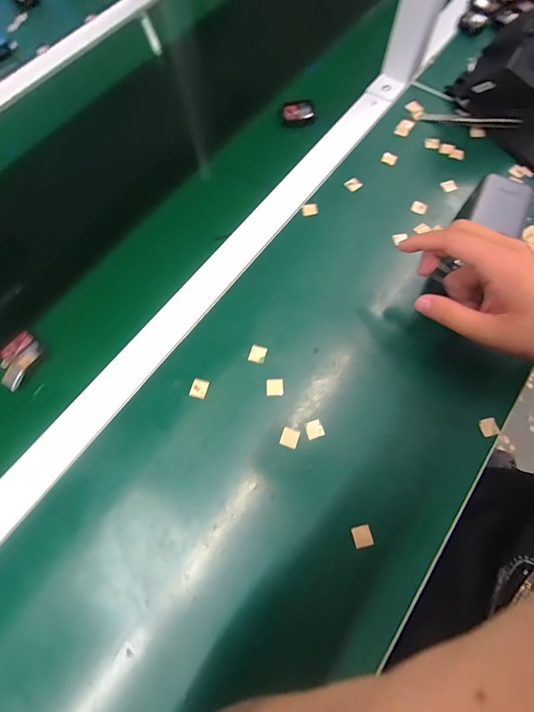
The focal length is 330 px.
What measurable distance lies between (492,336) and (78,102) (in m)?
0.843

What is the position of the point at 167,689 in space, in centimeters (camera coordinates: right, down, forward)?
(-7.3, 24.3, 24.2)

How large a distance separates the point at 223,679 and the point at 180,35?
0.962m

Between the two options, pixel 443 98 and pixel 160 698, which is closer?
pixel 160 698

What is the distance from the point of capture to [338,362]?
32.9 centimetres

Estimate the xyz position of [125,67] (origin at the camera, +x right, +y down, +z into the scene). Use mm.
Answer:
(-278, -569, 653)

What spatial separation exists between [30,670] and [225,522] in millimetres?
181

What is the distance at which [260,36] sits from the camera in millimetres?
1141

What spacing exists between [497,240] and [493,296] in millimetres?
42

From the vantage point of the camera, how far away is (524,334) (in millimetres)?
244

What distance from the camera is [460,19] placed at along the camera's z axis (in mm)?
498

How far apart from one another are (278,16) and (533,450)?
161.4cm

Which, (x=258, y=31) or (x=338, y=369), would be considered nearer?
(x=338, y=369)

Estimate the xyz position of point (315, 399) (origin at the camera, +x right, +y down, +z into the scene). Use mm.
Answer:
(46, 42, 319)

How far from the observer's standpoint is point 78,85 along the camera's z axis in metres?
0.635

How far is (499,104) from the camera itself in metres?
0.403

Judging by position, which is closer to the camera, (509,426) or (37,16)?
(37,16)

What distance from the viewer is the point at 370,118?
46.3 cm

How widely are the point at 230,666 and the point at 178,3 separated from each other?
0.963 m

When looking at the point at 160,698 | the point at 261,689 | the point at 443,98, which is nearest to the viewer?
the point at 160,698

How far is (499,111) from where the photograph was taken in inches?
16.11

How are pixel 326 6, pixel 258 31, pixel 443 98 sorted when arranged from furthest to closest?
pixel 258 31
pixel 326 6
pixel 443 98

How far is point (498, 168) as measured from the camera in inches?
16.33
